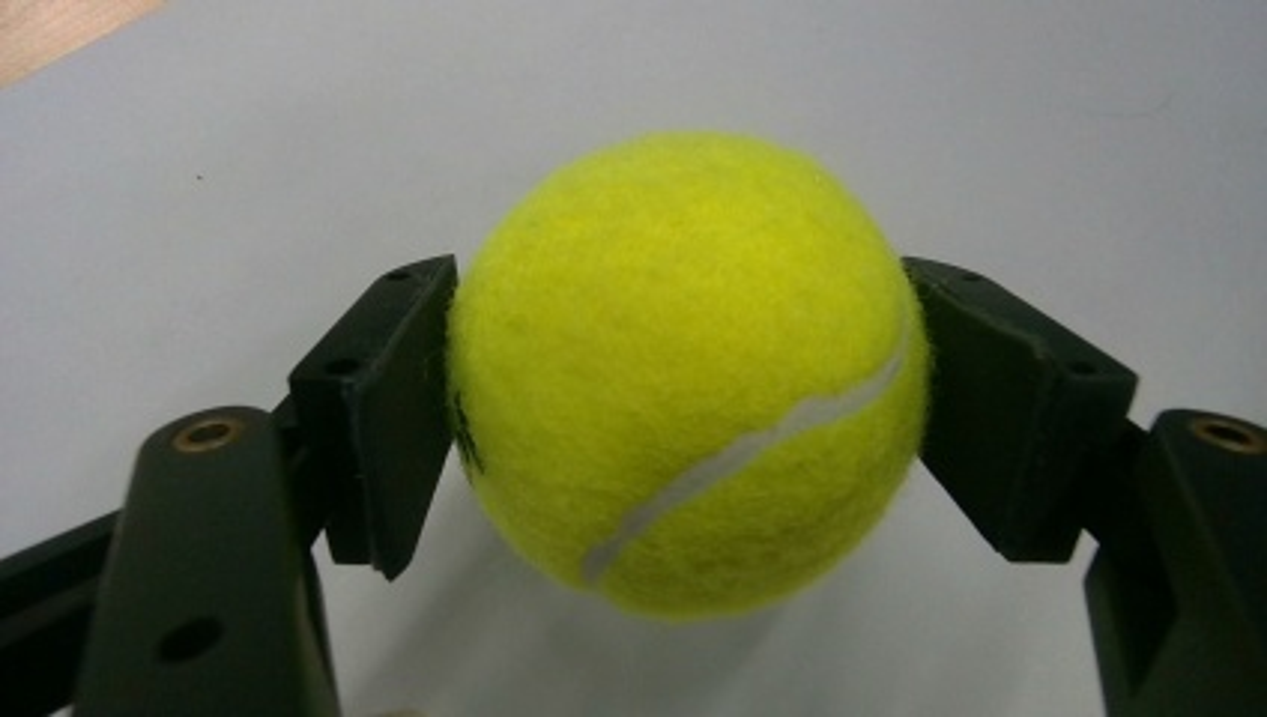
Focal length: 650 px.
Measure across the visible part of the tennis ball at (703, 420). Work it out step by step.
Actual size ≈ 5.2 cm
Opposite edges: (612, 147), (763, 600)
Size in the image = sqrt((763 - 612)^2 + (600 - 147)^2) = 478 px
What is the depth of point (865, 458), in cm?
6.4
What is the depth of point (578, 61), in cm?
18.0
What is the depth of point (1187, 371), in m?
0.173
